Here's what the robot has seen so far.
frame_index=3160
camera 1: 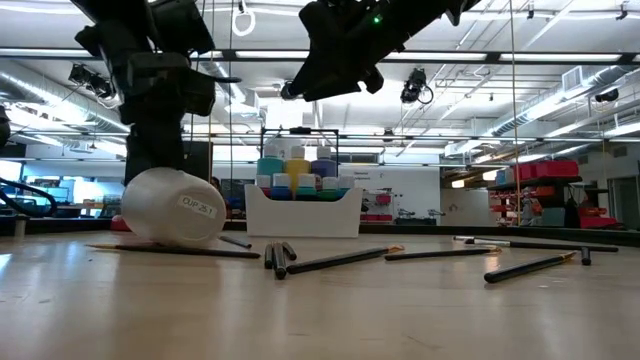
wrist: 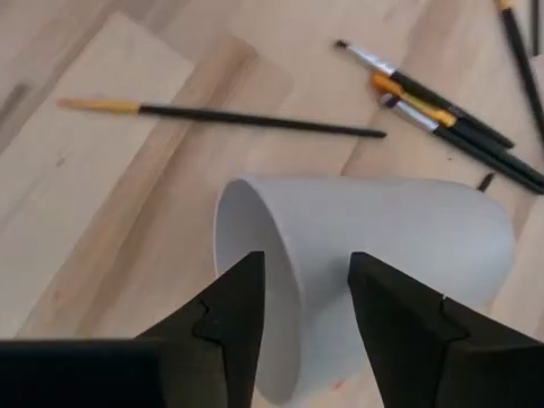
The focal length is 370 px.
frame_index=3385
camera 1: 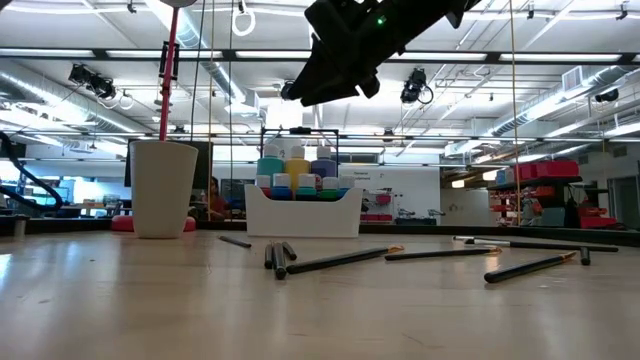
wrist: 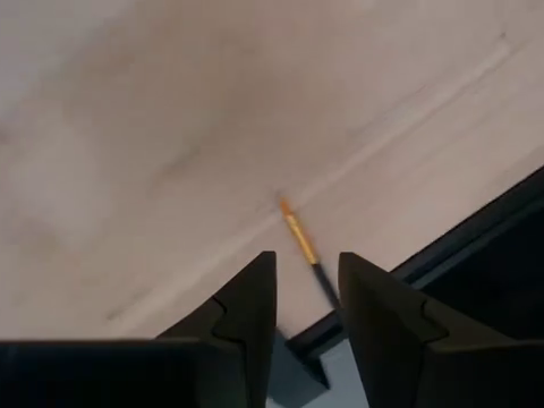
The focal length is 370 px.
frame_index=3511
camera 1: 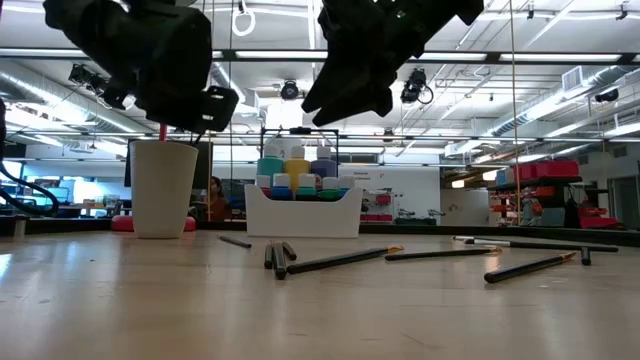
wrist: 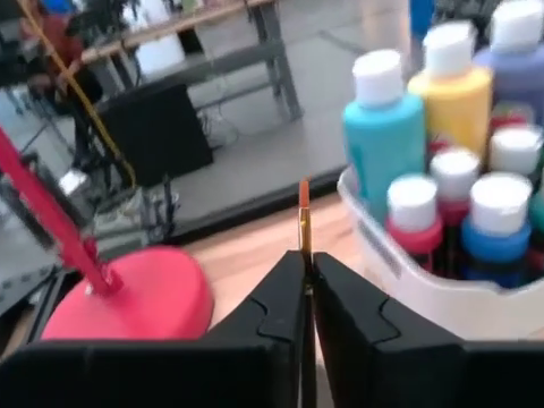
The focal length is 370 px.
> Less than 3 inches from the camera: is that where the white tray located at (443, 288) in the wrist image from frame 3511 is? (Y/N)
N
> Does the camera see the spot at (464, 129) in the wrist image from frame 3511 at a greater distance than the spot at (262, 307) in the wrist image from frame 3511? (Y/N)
Y
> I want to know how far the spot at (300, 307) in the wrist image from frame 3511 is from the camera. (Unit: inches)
Around 3.0 inches
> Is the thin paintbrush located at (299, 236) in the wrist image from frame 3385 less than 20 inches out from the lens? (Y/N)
Y
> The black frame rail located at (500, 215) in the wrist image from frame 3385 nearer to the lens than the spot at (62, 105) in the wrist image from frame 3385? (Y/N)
N
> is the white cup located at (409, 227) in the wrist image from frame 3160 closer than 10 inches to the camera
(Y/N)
Y
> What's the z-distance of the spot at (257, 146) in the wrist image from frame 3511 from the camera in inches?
Around 97.5 inches
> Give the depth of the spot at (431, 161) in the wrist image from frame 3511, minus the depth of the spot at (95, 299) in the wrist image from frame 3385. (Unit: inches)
2.8 inches
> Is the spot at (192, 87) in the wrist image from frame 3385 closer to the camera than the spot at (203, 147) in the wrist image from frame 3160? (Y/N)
Y
